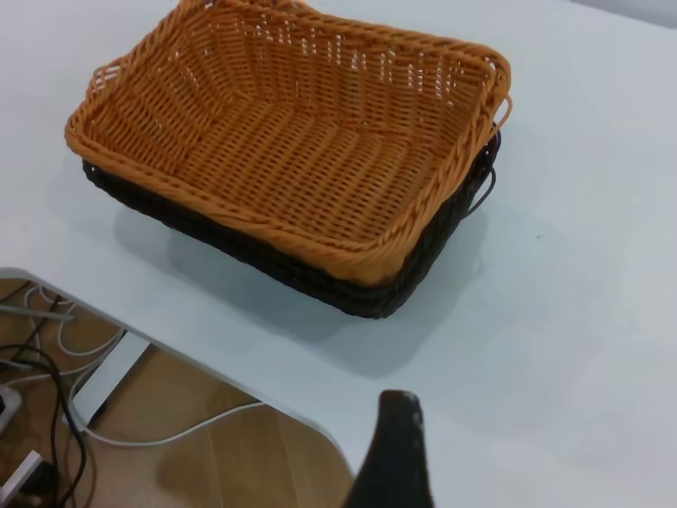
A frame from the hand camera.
Estimate, in the real 3D scene, the distance from the surface at 412,69 to the wood-look floor at 212,456. I need it in mm.
About 1112 mm.
Does the surface at 261,419 or the surface at 412,69 sit farther from the camera?
The surface at 261,419.
Tell me: the surface at 578,488 or the wood-look floor at 212,456, which is nearer the camera?
The surface at 578,488.
depth from camera for the surface at 246,233
I need it in mm.
About 444 mm.
Distance, the surface at 261,419 to the surface at 28,490, in mm?
About 505 mm.
If you measured from the camera, would the surface at 28,490 or the surface at 655,269 be closer?
The surface at 655,269.
